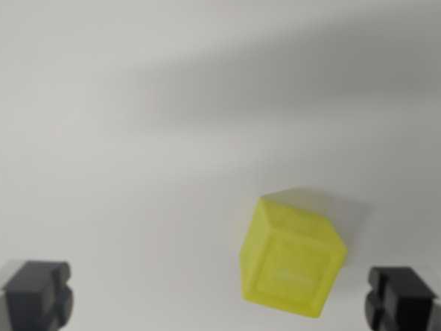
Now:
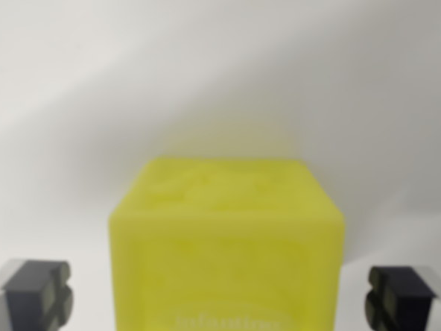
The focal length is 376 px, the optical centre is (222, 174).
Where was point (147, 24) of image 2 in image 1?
[280, 142]
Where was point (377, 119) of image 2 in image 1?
[365, 208]
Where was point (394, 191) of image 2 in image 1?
[363, 241]
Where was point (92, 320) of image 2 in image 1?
[200, 265]
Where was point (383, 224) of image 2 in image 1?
[354, 254]
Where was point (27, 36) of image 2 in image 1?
[226, 131]
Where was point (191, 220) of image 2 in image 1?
[294, 236]
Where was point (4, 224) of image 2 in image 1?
[178, 208]
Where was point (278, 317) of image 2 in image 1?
[312, 279]
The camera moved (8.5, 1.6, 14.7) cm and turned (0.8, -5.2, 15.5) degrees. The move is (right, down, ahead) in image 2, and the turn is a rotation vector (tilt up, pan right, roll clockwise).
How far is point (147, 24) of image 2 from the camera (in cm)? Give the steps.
Match in image 1: (280, 142)
Lens distortion: small
Without the rotation = (280, 142) rotated by (-0.8, 5.2, -15.5) degrees = (305, 128)
Disparity in x = 305 - 147 = 158 px
Pixels from centre = 305 - 222 = 83 px
Depth = (focal length * move right - pixels from centre * move ahead) / disparity = (376 * 8.5 - 83 * 14.7) / 158 = (3196 - 1220.1) / 158 = 1975.9 / 158 = 12.5 cm
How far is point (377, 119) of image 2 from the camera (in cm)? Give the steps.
Match in image 1: (365, 208)
Lens distortion: small
Without the rotation = (365, 208) rotated by (-0.8, 5.2, -15.5) degrees = (410, 169)
Disparity in y = 169 - 119 = 50 px
Pixels from centre = 169 - 174 = -5 px
Depth = (focal length * move down - pixels from centre * move ahead) / disparity = (376 * 1.6 - (-5) * 14.7) / 50 = (601.6 - (-73.5)) / 50 = 675.1 / 50 = 13.5 cm
